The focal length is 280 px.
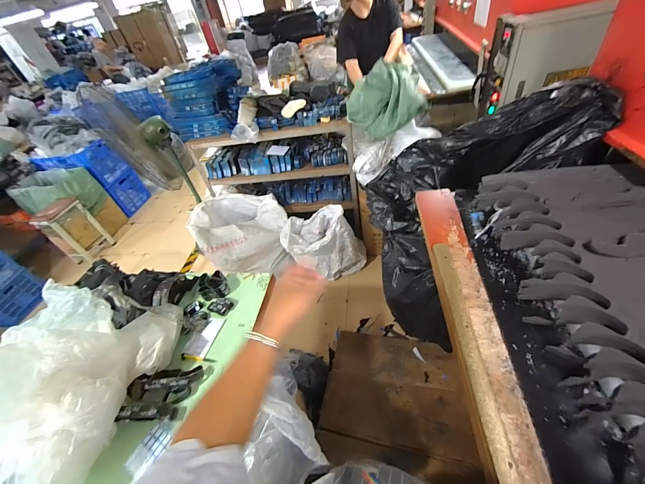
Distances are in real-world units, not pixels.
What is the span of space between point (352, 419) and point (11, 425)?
1.15 m

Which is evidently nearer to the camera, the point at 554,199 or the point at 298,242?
the point at 554,199

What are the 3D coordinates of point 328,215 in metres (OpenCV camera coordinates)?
(0.035, -0.179, 1.850)

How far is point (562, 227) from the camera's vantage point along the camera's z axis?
2.218 feet

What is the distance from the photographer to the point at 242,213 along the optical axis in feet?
7.02

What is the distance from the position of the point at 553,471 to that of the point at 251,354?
50.1cm

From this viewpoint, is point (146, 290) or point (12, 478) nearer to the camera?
point (12, 478)

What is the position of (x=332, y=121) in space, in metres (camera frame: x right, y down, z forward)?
(0.055, -0.720, 1.658)

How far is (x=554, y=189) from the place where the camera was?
764 millimetres

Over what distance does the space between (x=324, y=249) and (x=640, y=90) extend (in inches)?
61.80

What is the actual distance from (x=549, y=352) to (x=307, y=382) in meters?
1.16

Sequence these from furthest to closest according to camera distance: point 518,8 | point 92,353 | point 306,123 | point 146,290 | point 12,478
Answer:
point 306,123
point 518,8
point 146,290
point 92,353
point 12,478

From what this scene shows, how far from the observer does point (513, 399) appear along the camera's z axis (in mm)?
507

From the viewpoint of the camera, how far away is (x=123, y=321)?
3.490 feet

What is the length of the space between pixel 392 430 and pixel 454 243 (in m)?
0.95

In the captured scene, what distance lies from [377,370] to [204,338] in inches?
34.30

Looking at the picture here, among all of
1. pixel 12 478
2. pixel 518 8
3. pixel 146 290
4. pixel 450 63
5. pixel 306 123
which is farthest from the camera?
pixel 450 63

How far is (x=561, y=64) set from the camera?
115.3 cm

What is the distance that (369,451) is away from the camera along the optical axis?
3.980 ft

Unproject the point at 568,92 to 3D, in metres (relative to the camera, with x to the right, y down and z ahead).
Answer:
(0.723, -0.440, 0.820)

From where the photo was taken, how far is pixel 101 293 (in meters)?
0.90

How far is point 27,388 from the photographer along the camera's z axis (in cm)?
67.9

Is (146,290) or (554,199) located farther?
(146,290)
